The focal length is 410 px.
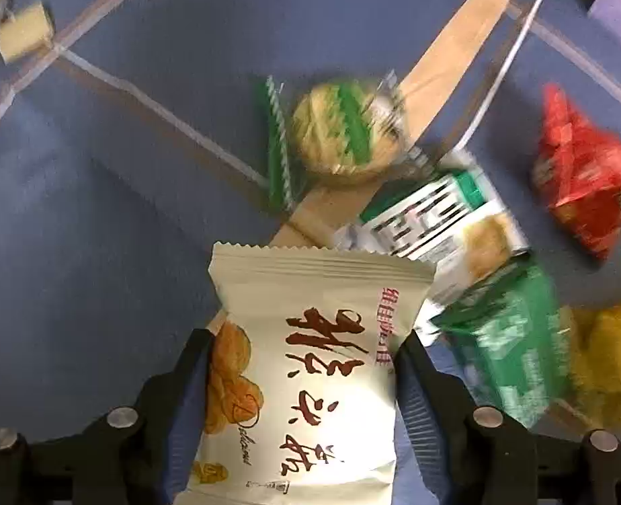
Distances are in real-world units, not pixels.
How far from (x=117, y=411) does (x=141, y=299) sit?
0.329ft

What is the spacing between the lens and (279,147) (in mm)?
181

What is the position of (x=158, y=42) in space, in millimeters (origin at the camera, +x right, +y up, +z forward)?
(-88, 122, 207)

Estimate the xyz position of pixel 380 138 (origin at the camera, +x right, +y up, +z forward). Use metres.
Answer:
(0.031, 0.050, 0.176)

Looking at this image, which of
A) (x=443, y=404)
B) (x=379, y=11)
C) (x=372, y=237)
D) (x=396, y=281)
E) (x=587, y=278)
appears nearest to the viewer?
(x=443, y=404)

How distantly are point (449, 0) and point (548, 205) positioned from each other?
155 millimetres

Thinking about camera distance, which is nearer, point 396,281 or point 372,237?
point 396,281

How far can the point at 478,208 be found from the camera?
165 millimetres

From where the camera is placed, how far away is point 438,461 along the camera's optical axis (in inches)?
2.89

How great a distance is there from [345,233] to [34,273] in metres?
0.152

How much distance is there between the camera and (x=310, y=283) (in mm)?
112

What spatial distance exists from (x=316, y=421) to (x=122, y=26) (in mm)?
244

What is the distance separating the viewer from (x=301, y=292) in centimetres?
11.0

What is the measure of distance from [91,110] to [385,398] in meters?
0.202

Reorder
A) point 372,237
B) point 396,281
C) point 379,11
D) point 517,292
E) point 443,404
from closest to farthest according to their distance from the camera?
point 443,404
point 396,281
point 517,292
point 372,237
point 379,11

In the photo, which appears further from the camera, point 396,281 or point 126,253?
point 126,253

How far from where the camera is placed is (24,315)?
16.3 cm

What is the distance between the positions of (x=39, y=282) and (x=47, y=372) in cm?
4.4

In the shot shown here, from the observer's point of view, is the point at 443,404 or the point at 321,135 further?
the point at 321,135

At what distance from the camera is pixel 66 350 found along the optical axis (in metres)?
0.162

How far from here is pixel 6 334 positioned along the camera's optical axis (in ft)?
0.525

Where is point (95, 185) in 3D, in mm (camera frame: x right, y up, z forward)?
(-106, 32, 182)

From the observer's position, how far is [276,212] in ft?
0.607
